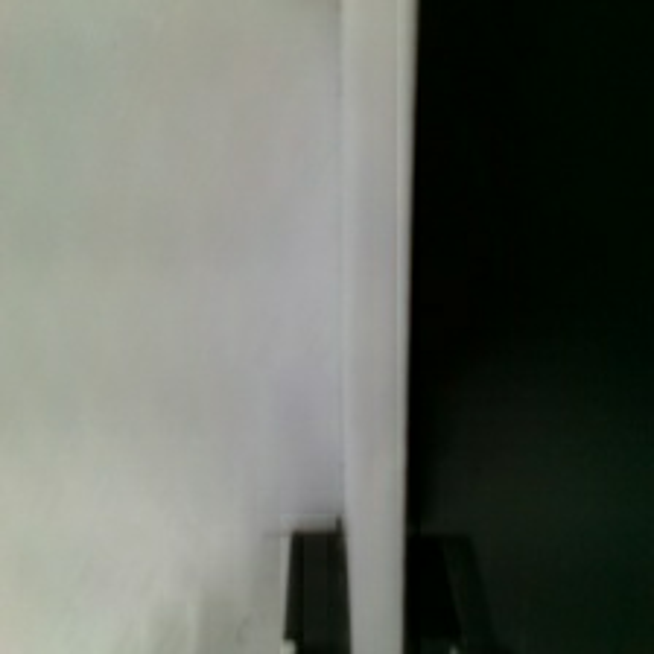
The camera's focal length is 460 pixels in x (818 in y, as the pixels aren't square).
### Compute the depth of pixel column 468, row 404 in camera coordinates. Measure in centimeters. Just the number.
8.9

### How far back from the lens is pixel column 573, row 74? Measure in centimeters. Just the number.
7.8

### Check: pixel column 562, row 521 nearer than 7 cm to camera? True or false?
false

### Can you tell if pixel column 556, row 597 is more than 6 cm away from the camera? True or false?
true

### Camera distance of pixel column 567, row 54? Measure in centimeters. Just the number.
7.7

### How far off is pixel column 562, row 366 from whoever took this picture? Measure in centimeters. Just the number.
8.7

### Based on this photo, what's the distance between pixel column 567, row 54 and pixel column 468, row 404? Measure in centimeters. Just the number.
3.8

